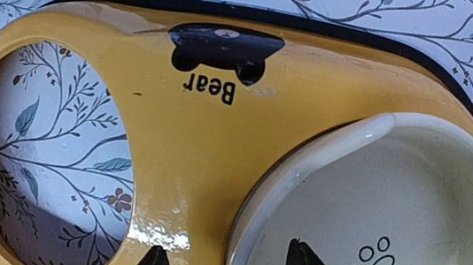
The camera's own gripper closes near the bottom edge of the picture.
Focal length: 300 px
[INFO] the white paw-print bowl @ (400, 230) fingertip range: 3.4 inches
